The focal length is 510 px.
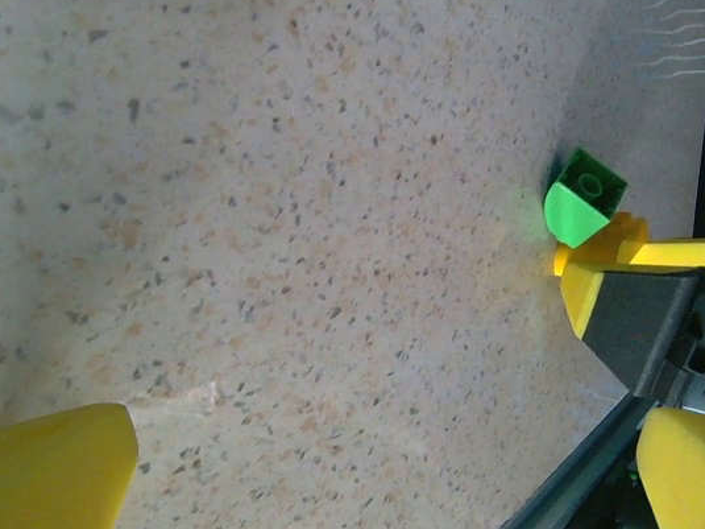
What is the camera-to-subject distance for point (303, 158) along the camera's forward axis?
0.135 m

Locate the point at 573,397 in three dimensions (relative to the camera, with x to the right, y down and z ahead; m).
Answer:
(0.143, 0.086, 0.326)

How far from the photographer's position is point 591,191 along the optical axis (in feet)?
0.809

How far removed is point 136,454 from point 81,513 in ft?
0.054

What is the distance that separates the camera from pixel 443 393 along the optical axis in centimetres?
20.4

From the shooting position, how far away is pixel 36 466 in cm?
7.3

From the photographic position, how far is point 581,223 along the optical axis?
0.795 ft

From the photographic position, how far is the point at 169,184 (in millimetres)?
109

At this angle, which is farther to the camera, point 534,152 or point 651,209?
point 651,209

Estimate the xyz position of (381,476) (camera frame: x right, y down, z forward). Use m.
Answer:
(0.010, 0.074, 0.181)

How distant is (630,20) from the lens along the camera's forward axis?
12.54 inches

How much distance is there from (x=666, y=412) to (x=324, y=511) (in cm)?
11.1

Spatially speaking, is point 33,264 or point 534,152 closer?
point 33,264

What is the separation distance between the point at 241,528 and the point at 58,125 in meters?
0.106

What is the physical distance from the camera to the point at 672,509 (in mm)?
82

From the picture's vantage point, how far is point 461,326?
0.207 m

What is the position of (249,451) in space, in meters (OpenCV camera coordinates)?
(-0.026, 0.048, 0.136)

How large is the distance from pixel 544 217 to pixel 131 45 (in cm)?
21.0

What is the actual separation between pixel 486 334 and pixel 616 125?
0.631 feet

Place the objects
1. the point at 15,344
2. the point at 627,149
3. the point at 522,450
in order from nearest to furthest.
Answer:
the point at 15,344 < the point at 522,450 < the point at 627,149

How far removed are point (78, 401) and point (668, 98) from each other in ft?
1.586

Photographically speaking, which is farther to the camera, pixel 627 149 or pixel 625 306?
pixel 627 149

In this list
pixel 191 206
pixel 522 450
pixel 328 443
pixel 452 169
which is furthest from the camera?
pixel 522 450
